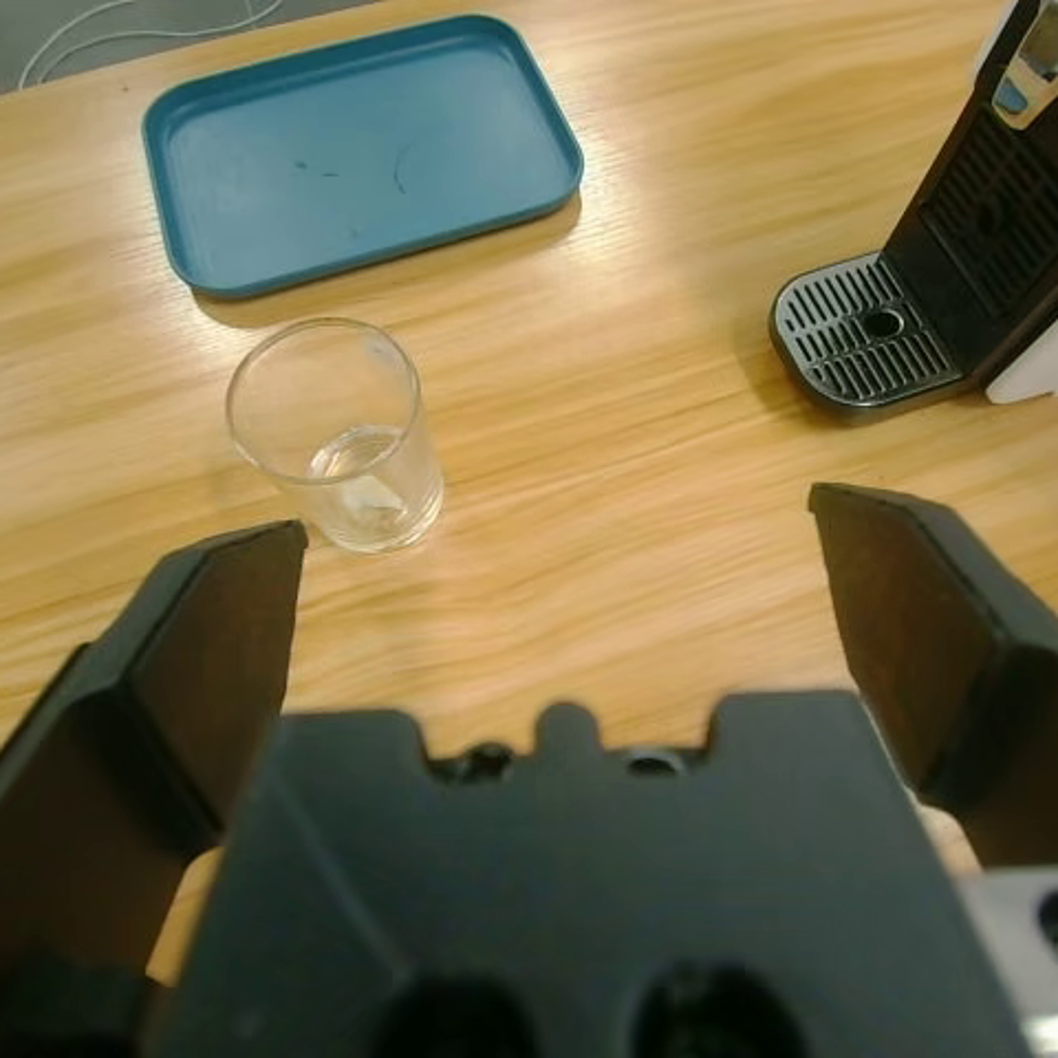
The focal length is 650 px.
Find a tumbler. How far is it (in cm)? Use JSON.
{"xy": [336, 433], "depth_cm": 31.6}
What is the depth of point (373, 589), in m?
0.308
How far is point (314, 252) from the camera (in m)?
0.367
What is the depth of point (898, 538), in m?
0.092
